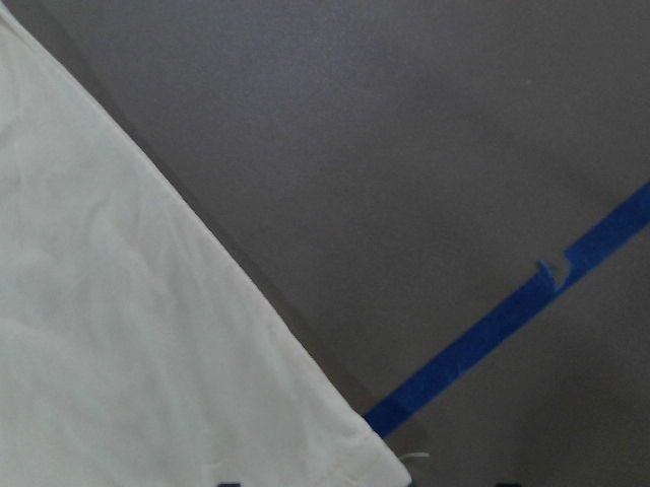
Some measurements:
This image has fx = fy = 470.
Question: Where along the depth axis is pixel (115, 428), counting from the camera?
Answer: 185mm.

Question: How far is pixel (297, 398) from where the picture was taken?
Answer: 170mm.

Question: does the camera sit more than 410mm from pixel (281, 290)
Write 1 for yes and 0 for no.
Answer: 0

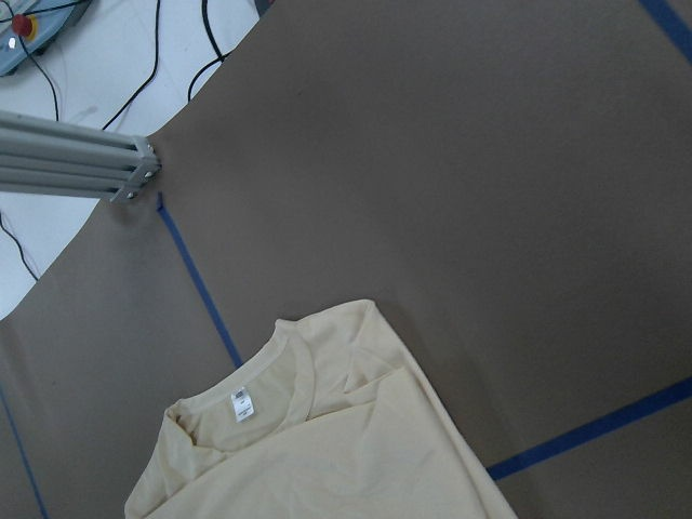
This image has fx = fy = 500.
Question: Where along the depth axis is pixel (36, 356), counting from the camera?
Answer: 617mm.

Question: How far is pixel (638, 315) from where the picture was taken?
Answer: 297mm.

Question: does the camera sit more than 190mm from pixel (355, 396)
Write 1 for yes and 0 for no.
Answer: 1

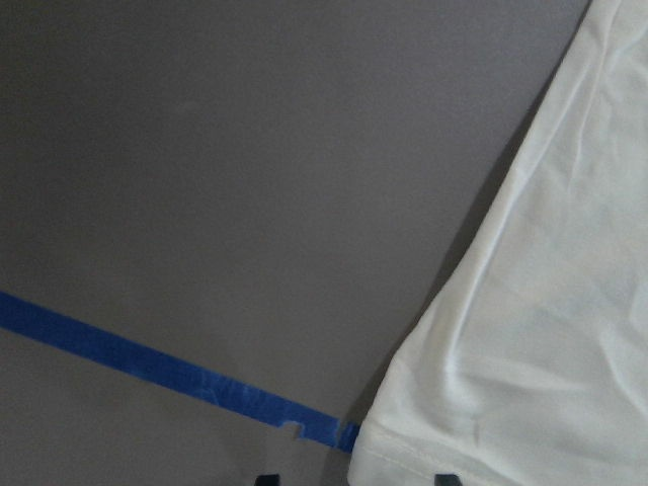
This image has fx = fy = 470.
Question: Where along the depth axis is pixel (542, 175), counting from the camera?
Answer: 174mm.

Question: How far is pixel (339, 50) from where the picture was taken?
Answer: 154mm.

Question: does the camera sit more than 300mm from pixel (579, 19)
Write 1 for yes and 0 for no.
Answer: 0

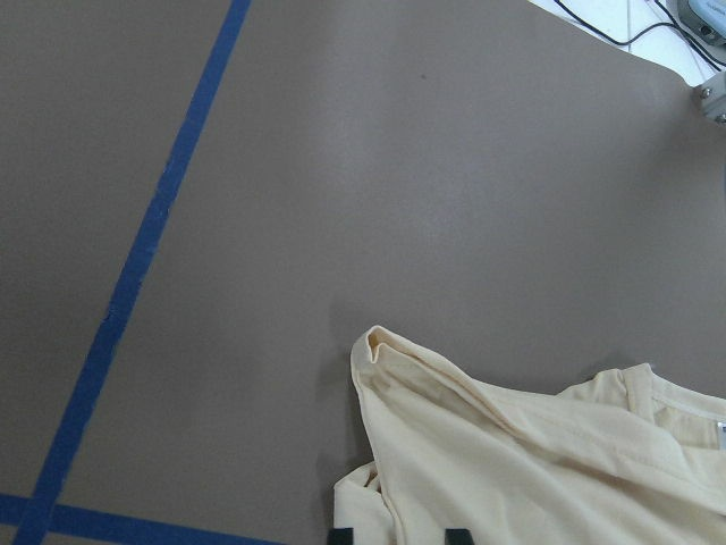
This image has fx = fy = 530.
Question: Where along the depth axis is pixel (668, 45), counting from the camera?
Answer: 648mm.

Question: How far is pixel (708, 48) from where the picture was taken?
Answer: 679mm.

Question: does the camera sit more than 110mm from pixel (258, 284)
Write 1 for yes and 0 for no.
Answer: 1

